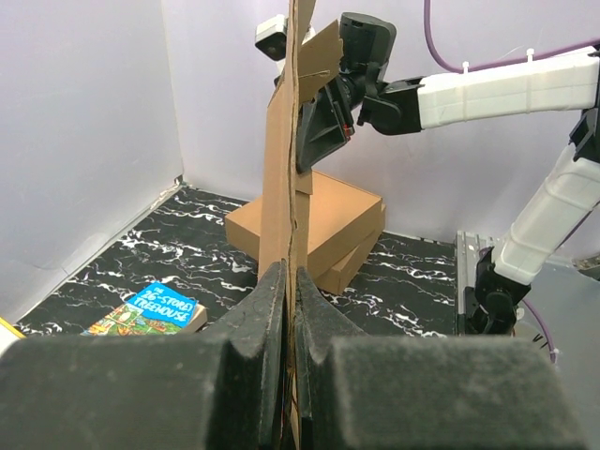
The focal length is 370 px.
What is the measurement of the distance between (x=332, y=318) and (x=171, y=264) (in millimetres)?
704

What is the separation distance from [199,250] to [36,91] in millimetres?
401

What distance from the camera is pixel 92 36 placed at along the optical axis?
68.6 cm

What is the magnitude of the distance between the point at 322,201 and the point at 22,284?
1.849ft

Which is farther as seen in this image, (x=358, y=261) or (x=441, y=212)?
(x=441, y=212)

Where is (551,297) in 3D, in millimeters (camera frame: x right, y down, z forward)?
(498, 135, 700)

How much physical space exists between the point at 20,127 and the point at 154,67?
35.3 cm

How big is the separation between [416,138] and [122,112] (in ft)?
2.08

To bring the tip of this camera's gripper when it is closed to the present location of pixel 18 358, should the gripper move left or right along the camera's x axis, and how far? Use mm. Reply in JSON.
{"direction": "left", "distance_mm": 23}

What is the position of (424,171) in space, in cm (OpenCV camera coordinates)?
(29.0, -12.5, 81.1)

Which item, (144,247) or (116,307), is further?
(144,247)

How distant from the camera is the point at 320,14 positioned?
0.72 metres

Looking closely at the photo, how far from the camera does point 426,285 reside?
2.358 ft

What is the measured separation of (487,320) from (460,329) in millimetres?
55

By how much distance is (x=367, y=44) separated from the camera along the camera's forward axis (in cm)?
45.0

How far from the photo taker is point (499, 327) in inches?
22.41

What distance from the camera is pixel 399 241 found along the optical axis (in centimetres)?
83.3

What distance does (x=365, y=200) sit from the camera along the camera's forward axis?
29.02 inches

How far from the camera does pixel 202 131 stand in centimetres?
96.1

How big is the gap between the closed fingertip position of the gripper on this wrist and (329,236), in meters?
0.49

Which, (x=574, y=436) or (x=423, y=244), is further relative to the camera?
(x=423, y=244)

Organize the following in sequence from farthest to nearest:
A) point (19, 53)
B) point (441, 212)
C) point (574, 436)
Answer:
point (441, 212) > point (19, 53) > point (574, 436)

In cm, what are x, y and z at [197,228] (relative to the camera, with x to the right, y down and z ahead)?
(-22.1, 0.2, 84.8)

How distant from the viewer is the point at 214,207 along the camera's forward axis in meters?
0.92

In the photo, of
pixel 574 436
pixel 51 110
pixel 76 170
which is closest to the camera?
pixel 574 436

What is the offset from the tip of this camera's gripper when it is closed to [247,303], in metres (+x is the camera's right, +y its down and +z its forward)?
(-0.011, 0.002, -0.049)

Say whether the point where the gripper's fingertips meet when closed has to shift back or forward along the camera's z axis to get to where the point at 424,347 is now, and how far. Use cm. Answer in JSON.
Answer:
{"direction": "back", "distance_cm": 11.6}
